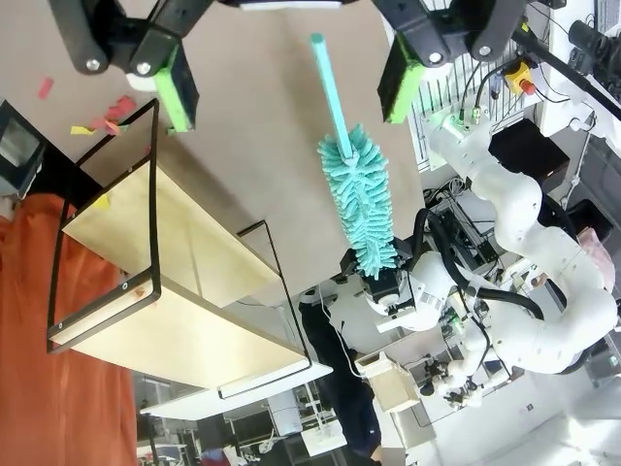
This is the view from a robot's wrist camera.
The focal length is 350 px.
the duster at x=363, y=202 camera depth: 16.5 in
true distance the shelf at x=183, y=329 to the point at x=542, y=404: 197.5 in
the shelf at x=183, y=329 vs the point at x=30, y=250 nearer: the shelf at x=183, y=329
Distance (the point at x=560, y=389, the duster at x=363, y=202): 196.0 in
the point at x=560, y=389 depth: 135.9 in
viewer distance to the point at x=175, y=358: 17.8 in
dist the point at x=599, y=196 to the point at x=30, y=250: 158.0 in
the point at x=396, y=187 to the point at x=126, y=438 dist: 35.1 in
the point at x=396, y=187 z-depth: 34.8 in
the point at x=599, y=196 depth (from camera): 103.2 in
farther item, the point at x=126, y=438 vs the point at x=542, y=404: the point at x=542, y=404
